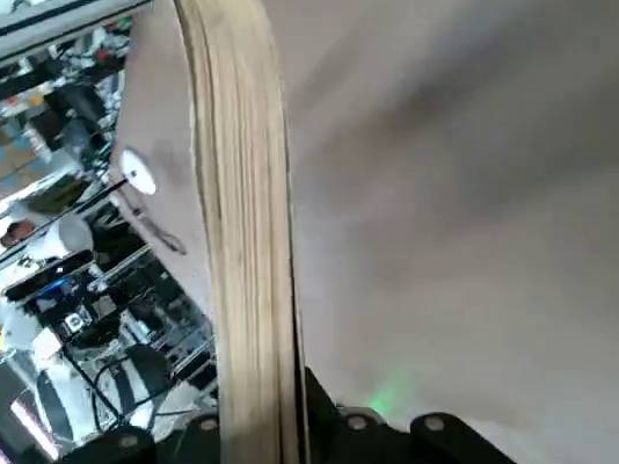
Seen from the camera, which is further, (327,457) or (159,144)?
(159,144)

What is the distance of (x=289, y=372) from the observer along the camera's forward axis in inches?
4.29

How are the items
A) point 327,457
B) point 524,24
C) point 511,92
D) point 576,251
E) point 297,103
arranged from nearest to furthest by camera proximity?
point 327,457
point 524,24
point 511,92
point 576,251
point 297,103

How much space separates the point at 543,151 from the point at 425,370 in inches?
18.94

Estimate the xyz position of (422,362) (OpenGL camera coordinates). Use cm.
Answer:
(18.6, -21.5, -74.3)

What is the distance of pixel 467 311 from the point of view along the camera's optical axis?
573 millimetres

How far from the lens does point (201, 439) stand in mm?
105

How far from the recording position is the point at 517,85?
35.3 cm

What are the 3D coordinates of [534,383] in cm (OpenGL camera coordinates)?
(28.2, -18.9, -56.4)

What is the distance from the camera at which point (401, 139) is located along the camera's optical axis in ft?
1.561

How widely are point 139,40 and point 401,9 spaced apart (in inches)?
21.99

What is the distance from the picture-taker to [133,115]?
3.330 feet

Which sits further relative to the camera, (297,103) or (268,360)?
(297,103)

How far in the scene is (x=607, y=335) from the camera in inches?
17.23

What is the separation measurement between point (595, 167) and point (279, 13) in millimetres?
350

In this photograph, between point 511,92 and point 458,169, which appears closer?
point 511,92

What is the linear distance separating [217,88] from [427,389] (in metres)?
0.786

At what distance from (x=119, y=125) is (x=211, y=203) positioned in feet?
3.811

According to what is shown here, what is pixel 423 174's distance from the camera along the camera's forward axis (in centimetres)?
48.4

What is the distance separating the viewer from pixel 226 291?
103 millimetres

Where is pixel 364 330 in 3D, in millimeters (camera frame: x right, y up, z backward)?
(100, -178, -823)

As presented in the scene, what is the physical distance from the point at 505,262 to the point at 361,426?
417 mm

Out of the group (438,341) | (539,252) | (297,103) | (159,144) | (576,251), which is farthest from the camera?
(159,144)
